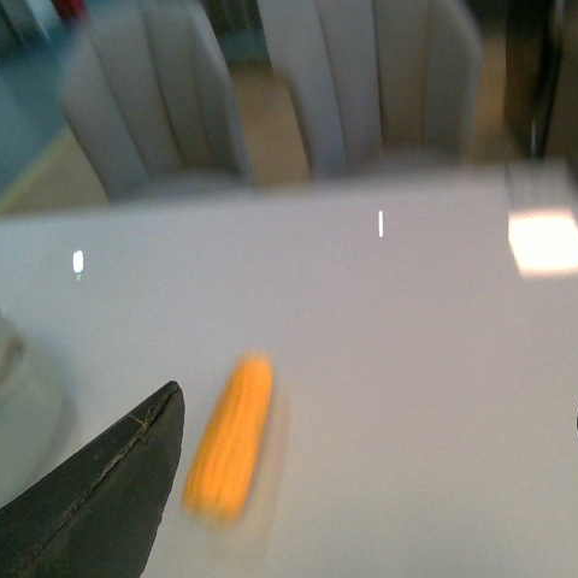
Query: fingertips to the corn, forward component along the gripper's pointing direction only, in cm? Roughly is fine. Leave out the unit.
Result: 18
Query: Test item: indicate whether the corn is located left or right of the gripper.
Result: left
Query: vertical offset of the corn from the tool axis in the tool frame, in cm? Roughly is fine.
Result: down 23
